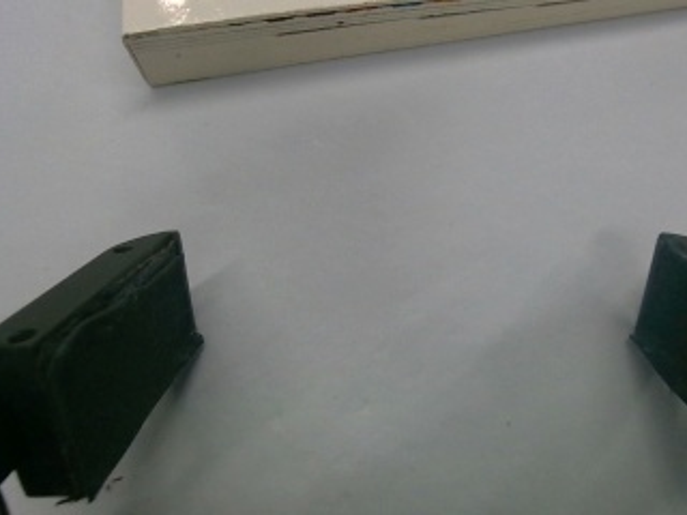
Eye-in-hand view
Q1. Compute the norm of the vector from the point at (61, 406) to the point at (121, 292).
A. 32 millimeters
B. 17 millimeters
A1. B. 17 millimeters

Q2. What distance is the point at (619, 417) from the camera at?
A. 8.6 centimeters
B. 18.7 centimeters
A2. A. 8.6 centimeters

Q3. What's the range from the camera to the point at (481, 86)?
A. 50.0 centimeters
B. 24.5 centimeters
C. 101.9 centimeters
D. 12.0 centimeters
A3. D. 12.0 centimeters

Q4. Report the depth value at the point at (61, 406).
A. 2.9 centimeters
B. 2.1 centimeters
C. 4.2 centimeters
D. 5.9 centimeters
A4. D. 5.9 centimeters

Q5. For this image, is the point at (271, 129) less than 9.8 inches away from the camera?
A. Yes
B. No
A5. A. Yes

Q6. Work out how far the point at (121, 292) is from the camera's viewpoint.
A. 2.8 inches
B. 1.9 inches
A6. A. 2.8 inches

